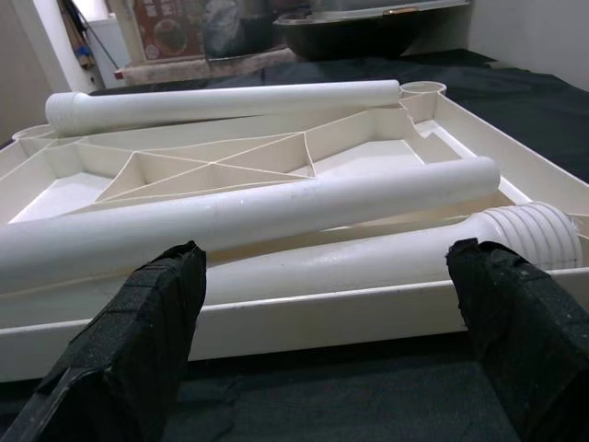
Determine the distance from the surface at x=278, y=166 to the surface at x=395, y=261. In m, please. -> 0.194 metres.
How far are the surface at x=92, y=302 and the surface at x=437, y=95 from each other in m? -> 0.414 metres.
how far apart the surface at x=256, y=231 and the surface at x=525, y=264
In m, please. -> 0.120 metres.
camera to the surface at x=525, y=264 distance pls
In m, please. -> 0.081 metres.
